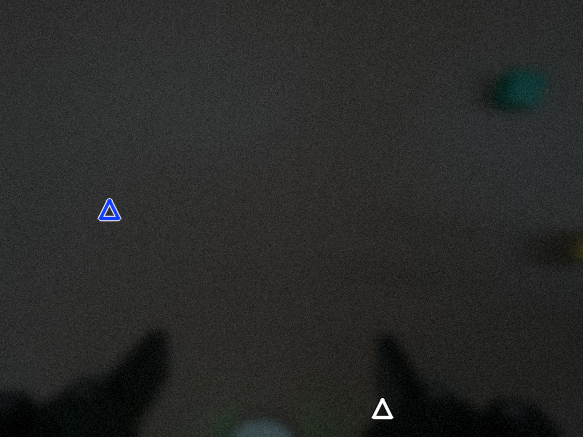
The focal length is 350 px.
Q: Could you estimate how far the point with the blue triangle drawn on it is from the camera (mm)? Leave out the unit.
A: 652
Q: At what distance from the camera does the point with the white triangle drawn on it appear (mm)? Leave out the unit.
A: 703
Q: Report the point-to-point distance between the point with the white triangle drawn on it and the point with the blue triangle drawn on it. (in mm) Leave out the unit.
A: 655
